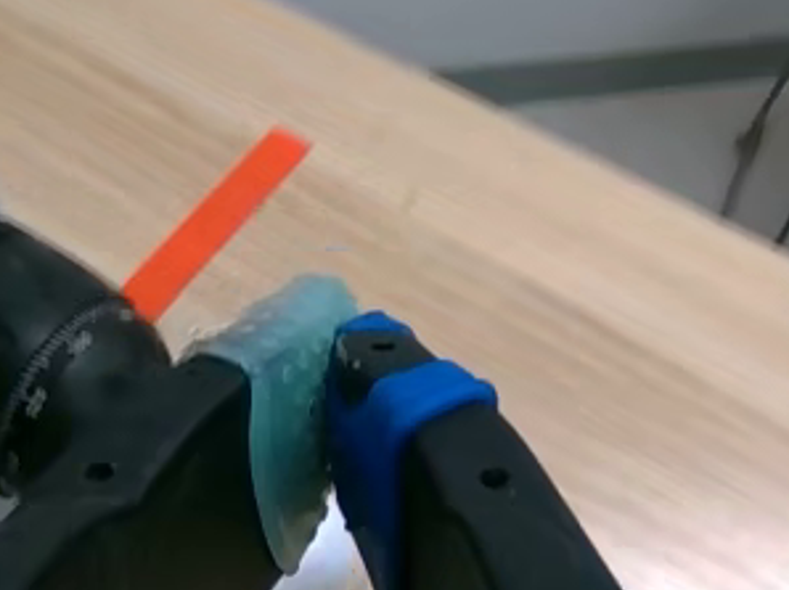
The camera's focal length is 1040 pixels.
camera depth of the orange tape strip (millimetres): 398
